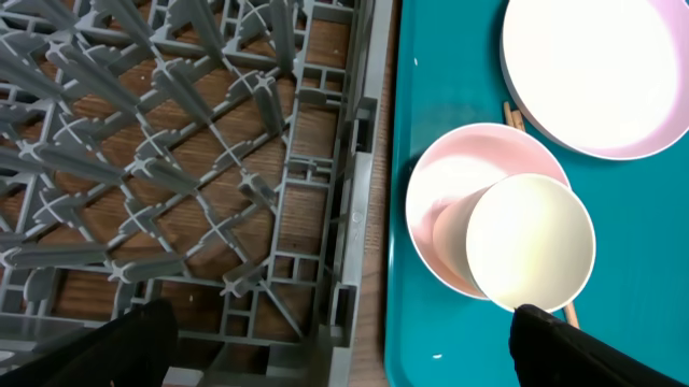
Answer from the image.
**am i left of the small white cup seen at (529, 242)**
Yes

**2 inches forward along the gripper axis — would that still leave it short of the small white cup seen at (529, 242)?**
Yes

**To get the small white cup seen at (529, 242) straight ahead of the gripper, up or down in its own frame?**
Down

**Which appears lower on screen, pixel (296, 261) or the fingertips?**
The fingertips

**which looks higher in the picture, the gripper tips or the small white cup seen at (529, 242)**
The small white cup seen at (529, 242)

